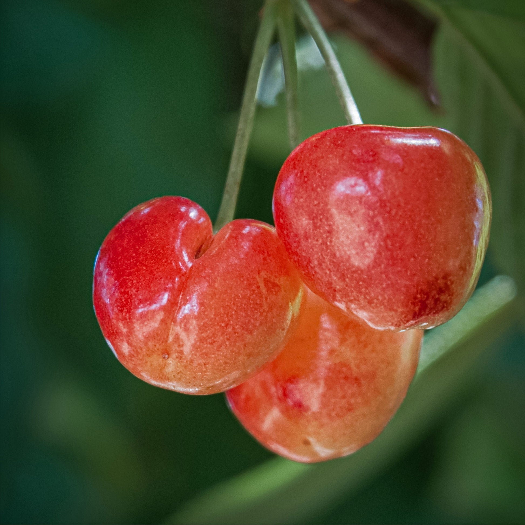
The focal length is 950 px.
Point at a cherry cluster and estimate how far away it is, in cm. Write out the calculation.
Position in the image: (304, 285)
Opposite edges: (124, 364), (490, 204)
Apparent size = √((490 - 124)² + (364 - 204)²) = 399 px
True size ≈ 4.1 cm
Depth = focal length · true size / apparent size = 950 · 4.1 / 399 = 9.8 cm
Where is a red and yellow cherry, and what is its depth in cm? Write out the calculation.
Position in the image: (385, 221)
Opposite edges: (284, 164), (478, 273)
Apparent size = √((478 - 284)² + (273 - 164)²) = 223 px
True size ≈ 2.1 cm
Depth = focal length · true size / apparent size = 950 · 2.1 / 223 = 8.9 cm
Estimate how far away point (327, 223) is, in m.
0.092
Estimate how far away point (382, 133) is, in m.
0.092
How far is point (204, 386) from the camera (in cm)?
10.0
